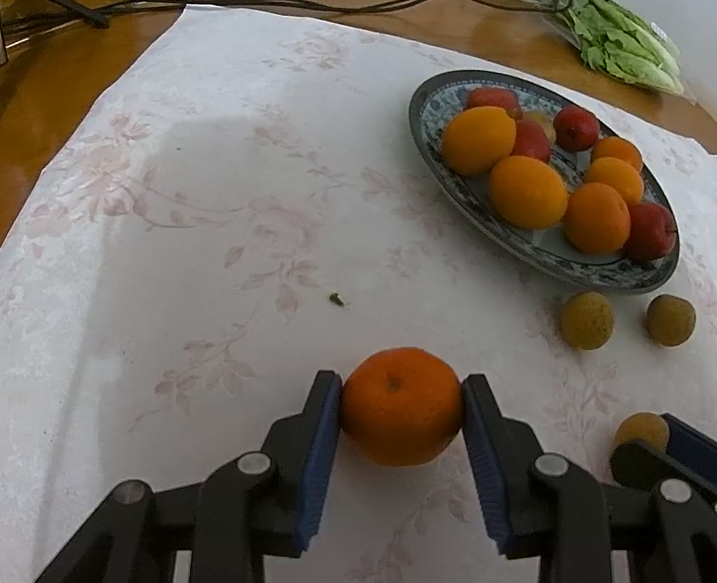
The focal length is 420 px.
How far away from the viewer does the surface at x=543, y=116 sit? 8.4 in
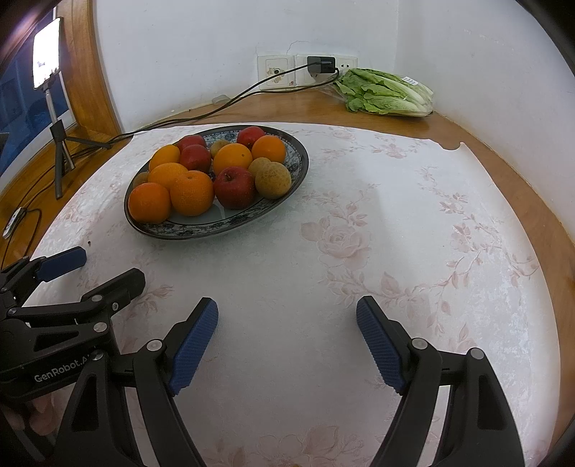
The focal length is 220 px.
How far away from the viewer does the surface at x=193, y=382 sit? 3.7 in
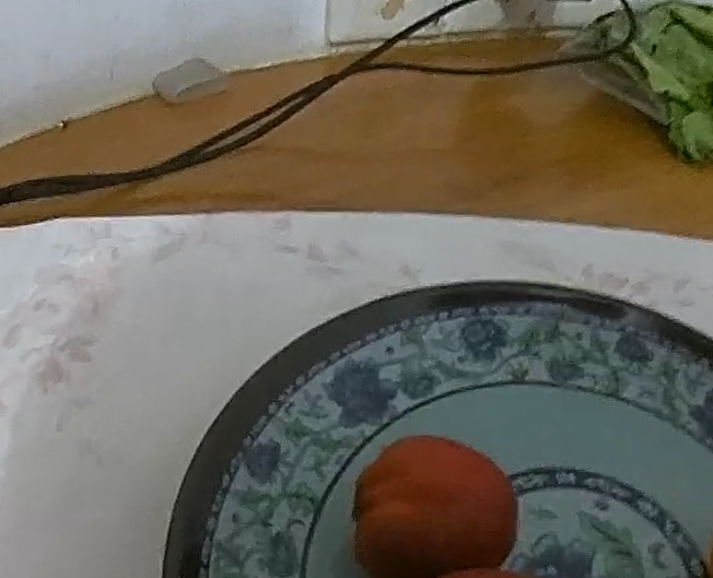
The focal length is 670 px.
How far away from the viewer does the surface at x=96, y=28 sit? 12.7 in
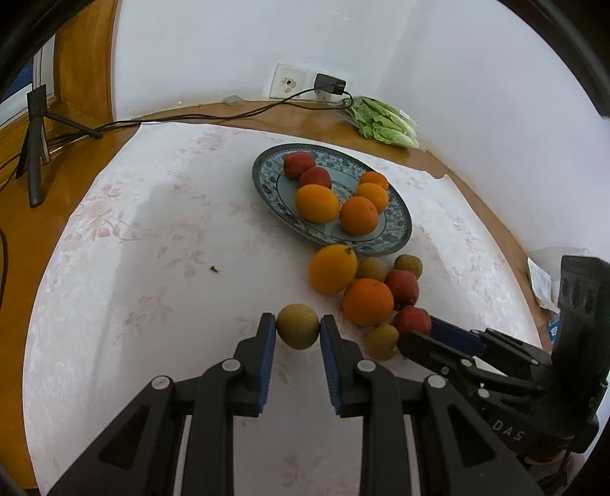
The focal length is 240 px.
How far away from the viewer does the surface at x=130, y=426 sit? 1.7 in
